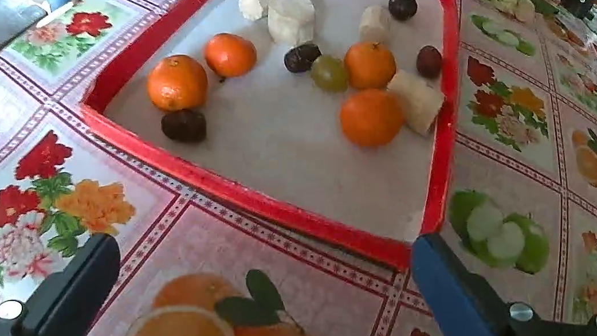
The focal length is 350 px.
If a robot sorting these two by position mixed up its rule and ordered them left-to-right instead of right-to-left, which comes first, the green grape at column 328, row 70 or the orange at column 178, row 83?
the orange
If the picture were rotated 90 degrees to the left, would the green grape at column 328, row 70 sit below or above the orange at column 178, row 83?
above
